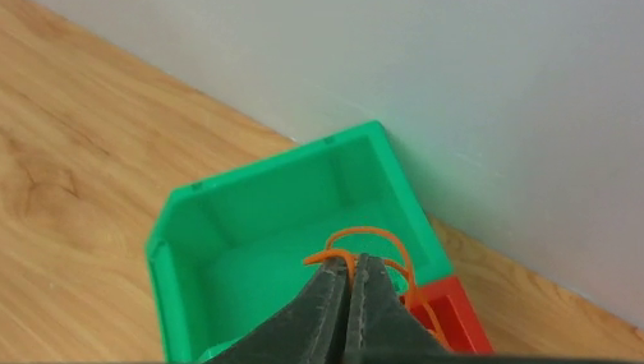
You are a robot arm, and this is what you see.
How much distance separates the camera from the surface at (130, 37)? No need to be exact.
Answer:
Around 0.53 meters
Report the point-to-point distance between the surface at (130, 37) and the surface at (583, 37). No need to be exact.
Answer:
Around 0.43 meters
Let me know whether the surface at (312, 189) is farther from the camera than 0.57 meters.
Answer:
Nope
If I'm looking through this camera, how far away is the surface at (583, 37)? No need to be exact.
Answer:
Around 0.22 meters
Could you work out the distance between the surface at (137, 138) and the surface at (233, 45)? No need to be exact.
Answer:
Around 0.14 meters
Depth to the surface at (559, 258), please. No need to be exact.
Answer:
Around 0.34 meters
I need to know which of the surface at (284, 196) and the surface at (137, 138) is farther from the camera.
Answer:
The surface at (137, 138)
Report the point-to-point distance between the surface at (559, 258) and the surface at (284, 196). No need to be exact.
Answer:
Around 0.19 meters
